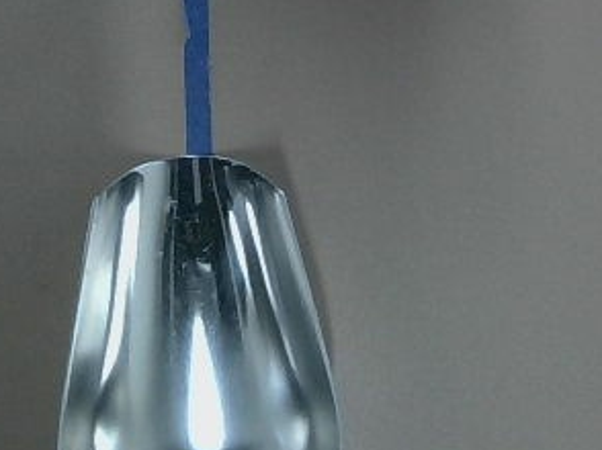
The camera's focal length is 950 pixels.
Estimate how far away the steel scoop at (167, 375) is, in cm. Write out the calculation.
True size ≈ 9.5 cm
Opposite edges: (66, 375), (330, 375)
Size in pixels = 330 - 66 = 264 px
Distance from the camera = focal length * true size / size in pixels = 950 * 9.5 / 264 = 34.2 cm
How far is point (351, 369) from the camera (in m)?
0.366
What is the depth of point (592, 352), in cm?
36.2
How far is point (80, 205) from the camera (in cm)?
36.7
